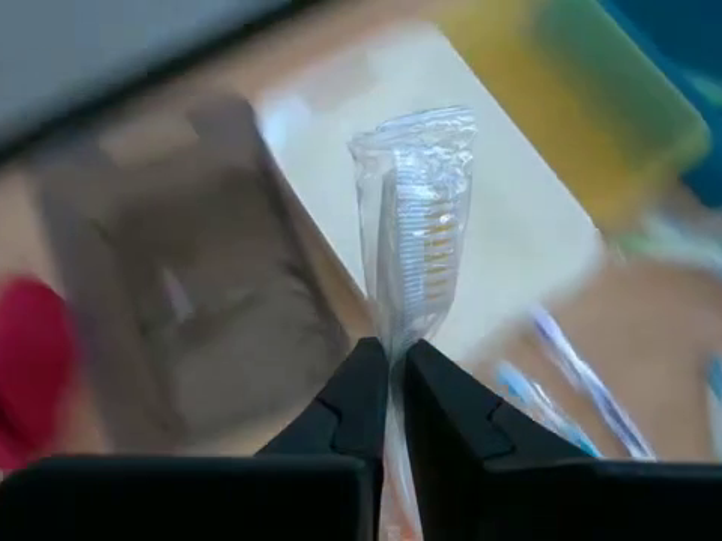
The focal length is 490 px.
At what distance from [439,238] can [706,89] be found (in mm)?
435

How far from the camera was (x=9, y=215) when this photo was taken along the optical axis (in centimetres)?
35.0

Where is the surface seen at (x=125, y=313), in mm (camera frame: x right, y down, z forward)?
(-168, 31, 340)

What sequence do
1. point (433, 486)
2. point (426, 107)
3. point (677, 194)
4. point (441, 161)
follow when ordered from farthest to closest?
point (677, 194), point (426, 107), point (441, 161), point (433, 486)

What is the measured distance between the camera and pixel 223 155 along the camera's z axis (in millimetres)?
376

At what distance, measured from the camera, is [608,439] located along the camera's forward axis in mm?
343

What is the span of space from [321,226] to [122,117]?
7.53 inches

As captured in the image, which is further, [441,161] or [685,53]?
[685,53]

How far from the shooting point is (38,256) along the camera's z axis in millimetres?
345

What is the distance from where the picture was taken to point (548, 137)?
1.323ft

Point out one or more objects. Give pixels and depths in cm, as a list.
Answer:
- grey bin (184, 301): 34.6 cm

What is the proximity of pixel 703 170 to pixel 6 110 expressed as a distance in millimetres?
545

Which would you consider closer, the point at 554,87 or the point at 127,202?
the point at 127,202

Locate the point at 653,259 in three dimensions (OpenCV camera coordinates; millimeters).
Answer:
(227, -9, 384)

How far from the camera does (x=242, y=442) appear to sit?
325mm

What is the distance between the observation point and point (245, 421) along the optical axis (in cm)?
32.9

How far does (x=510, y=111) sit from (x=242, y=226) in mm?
237

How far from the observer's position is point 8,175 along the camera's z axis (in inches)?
14.07
